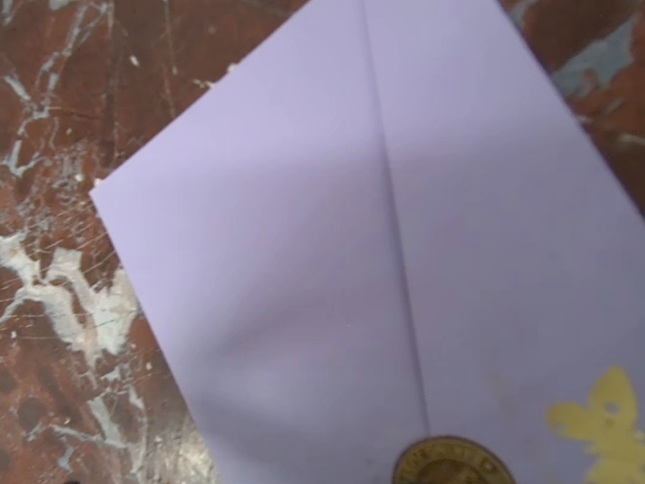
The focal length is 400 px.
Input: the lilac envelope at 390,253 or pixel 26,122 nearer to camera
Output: The lilac envelope at 390,253.
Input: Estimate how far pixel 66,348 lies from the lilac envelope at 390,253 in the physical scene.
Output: Approx. 10.7 cm.
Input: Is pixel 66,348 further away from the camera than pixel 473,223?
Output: Yes.
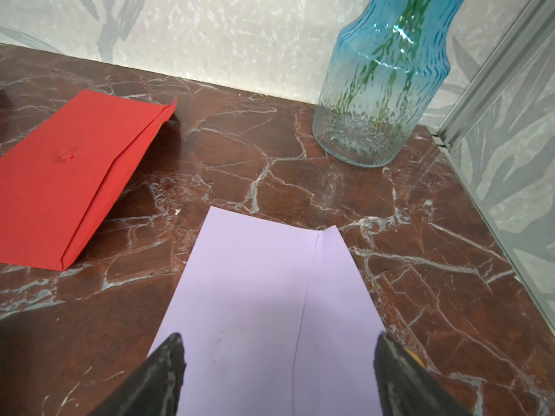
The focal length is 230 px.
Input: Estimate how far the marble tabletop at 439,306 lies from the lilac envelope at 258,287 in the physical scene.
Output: Approx. 16.0 cm.
